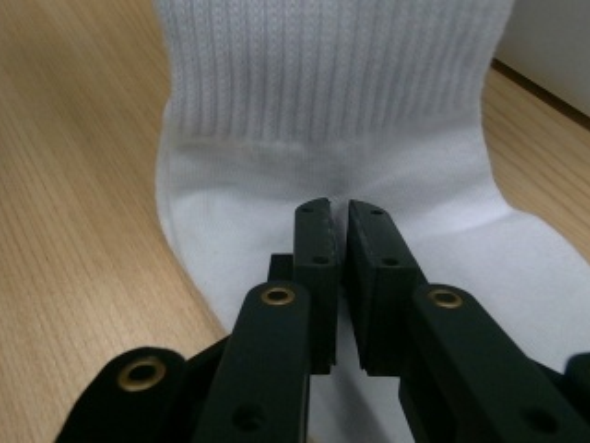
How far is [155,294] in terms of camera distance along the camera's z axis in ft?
0.38

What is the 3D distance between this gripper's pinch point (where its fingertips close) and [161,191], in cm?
5.2

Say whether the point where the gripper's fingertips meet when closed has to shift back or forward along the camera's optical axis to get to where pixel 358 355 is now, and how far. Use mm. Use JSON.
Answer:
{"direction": "back", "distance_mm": 24}

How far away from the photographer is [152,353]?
0.198ft

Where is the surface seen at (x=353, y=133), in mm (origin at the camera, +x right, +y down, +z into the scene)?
(15, -22, 101)

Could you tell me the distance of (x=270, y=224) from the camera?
0.11m

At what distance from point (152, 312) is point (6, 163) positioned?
82 millimetres

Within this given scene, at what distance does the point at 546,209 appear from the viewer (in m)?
0.12

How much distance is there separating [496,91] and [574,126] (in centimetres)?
2.8

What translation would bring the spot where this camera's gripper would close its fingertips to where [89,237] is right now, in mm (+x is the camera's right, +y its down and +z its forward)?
(-75, -2, 13)

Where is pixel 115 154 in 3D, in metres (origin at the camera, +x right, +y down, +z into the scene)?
(-0.062, -0.023, 0.140)

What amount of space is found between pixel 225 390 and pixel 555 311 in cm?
7.9

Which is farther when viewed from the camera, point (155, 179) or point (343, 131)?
point (155, 179)

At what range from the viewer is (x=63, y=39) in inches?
6.79

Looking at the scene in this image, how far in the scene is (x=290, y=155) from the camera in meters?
0.11

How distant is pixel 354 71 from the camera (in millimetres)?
94

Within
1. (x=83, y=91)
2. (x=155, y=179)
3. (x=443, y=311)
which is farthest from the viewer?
(x=83, y=91)

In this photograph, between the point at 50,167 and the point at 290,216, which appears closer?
the point at 290,216

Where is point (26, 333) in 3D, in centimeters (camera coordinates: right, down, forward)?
(-7.4, 3.1, 11.2)

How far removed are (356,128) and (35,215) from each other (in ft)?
0.35

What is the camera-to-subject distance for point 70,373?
10.6 cm

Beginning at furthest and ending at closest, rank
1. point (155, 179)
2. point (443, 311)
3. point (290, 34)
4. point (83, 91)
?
point (83, 91)
point (155, 179)
point (290, 34)
point (443, 311)

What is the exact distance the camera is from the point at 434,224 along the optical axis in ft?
0.34

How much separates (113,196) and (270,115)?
64 millimetres

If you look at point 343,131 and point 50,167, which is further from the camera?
point 50,167

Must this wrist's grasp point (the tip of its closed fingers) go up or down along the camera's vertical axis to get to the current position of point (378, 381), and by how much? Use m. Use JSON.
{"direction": "down", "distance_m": 0.028}

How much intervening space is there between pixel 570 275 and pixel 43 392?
0.441 ft
